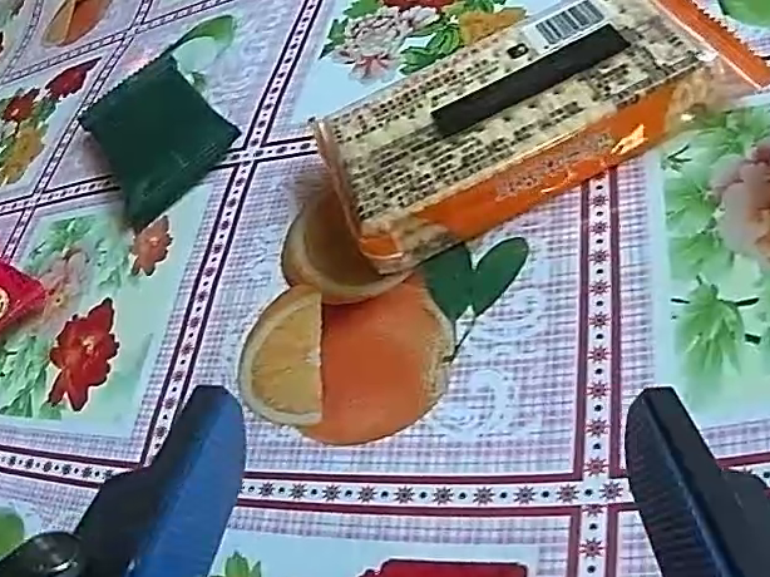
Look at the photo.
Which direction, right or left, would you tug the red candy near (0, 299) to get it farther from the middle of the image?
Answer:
left
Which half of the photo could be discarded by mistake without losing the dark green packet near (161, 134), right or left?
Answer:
right
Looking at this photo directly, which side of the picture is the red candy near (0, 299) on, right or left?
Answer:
left
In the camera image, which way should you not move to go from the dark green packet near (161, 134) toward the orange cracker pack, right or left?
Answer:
left
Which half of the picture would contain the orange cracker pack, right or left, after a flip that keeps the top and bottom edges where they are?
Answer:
left
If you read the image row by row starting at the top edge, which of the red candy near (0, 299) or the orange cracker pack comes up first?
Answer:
the orange cracker pack
